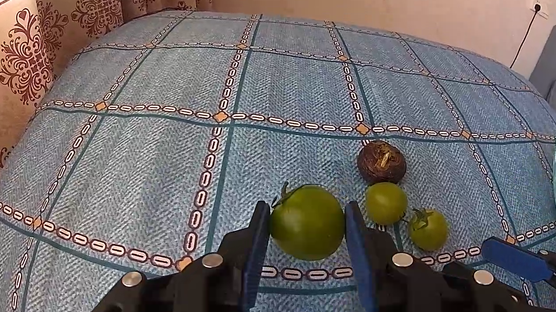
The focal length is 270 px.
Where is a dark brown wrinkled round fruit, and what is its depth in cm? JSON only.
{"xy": [380, 161], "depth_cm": 19.3}
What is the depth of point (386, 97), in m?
0.281
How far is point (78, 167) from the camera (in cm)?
15.8
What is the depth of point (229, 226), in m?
0.159
